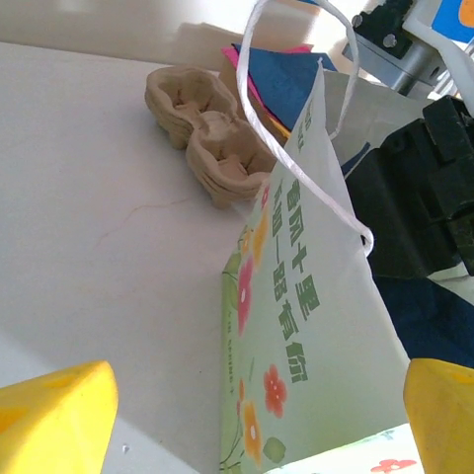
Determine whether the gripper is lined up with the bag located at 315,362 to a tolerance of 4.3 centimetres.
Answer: No
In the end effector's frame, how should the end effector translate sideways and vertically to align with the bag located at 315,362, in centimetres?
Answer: right by 2.7, then down by 6.2
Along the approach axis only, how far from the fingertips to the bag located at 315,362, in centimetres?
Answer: 7.1
